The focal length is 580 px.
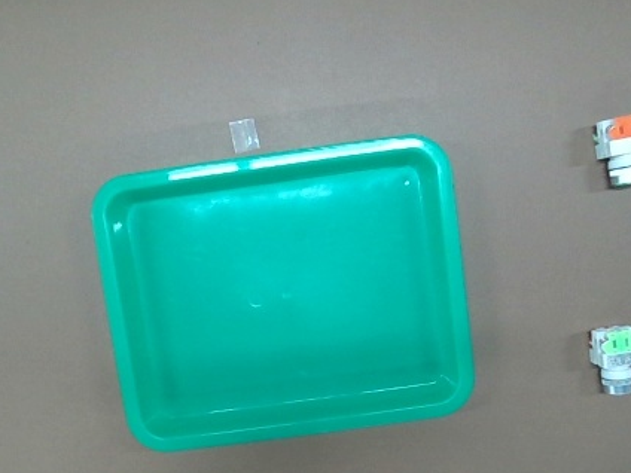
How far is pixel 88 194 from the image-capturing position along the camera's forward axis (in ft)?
1.845

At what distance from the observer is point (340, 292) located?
56.4 cm

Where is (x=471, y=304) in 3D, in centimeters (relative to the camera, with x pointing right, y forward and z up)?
(15.3, 56.7, -6.7)

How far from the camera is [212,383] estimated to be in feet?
1.854

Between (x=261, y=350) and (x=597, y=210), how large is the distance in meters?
0.356

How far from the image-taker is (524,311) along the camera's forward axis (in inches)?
22.33

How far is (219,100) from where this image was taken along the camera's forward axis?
1.835ft

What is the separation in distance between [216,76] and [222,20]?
0.052 meters

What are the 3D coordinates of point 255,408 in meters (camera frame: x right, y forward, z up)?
(-0.060, 0.564, -0.172)

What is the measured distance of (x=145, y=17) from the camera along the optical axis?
0.556m

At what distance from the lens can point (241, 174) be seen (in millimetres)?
545

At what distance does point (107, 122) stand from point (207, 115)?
9.6 cm

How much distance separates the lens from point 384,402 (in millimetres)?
550

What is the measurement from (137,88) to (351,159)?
215 mm

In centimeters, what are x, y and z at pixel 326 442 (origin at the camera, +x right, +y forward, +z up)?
(1.1, 57.2, -21.0)

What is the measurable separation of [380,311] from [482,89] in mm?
232

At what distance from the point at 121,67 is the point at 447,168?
1.051 ft

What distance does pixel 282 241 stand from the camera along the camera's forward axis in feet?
1.843
